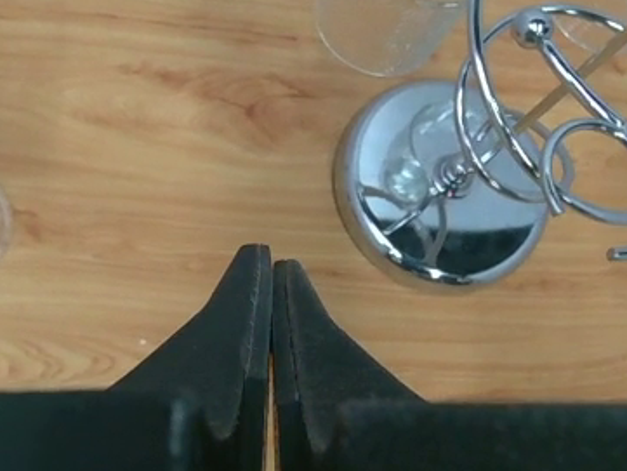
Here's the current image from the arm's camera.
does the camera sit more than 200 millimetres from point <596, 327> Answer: Yes
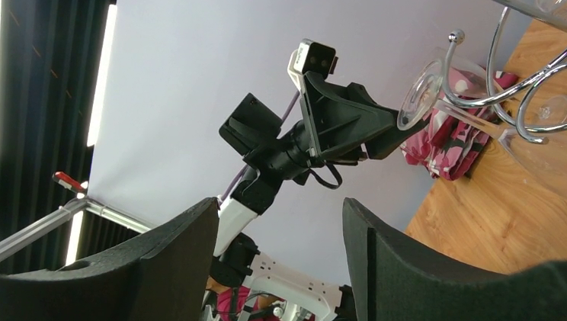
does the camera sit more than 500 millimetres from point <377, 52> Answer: Yes
